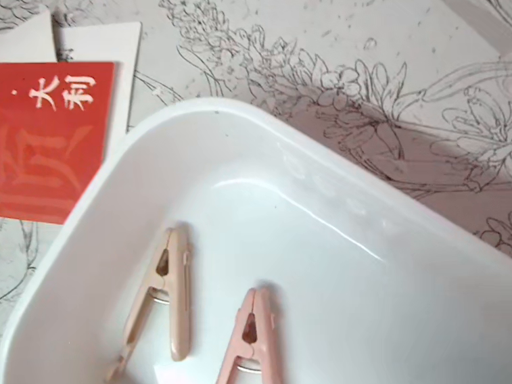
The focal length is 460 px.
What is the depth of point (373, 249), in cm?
20.8
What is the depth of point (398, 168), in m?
0.219
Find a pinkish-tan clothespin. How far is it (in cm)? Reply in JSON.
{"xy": [166, 278], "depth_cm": 23.0}
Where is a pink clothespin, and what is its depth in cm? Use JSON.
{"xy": [251, 345], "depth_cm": 21.2}
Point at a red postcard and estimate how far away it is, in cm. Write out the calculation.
Position in the image: (13, 131)
Endpoints: (3, 216), (22, 63)
Apparent size = √((22 − 3)² + (216 − 63)²) = 154 px
True size ≈ 9.2 cm
Distance = focal length × true size ÷ apparent size = 460 × 9.2 ÷ 154 = 27.5 cm
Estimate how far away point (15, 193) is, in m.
0.283
